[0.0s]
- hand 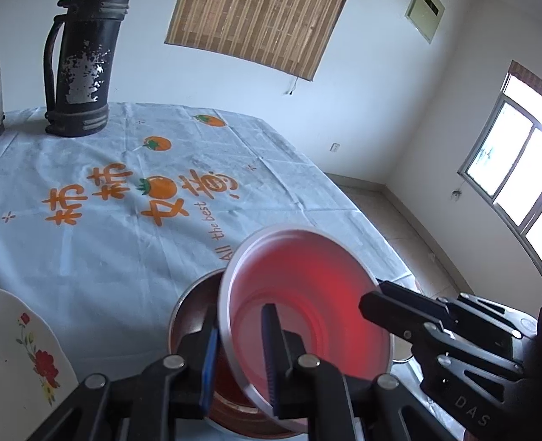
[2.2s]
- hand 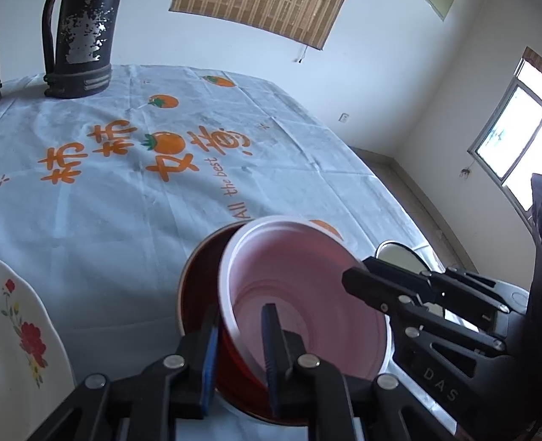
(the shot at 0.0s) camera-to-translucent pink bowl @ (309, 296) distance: 6.8 inches
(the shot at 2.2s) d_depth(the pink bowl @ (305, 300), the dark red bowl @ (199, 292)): 2.0 inches
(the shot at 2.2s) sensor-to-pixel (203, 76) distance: 21.9 inches
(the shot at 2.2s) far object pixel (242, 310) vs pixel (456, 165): pixel (456, 165)
